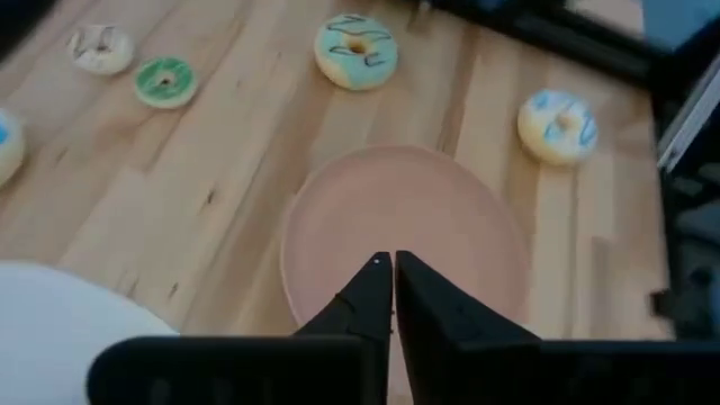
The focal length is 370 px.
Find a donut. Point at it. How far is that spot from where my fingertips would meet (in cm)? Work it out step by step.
Where the fingertips would meet: at (396, 270), depth ~ 11.0 cm
Donut: at (356, 45), depth ~ 35.1 cm
Forward = object depth - fingertip depth = 35.1 - 11.0 = 24.1 cm
Right of the fingertips ~ -1.6 cm
Down from the fingertips ~ -17.4 cm
Straight-line distance = sqrt(forward**2 + right**2 + down**2) = sqrt(24.1**2 + (-1.6)**2 + (-17.4)**2) = 29.8 cm
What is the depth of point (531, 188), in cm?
36.1
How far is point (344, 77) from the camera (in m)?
0.35
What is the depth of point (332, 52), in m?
0.34
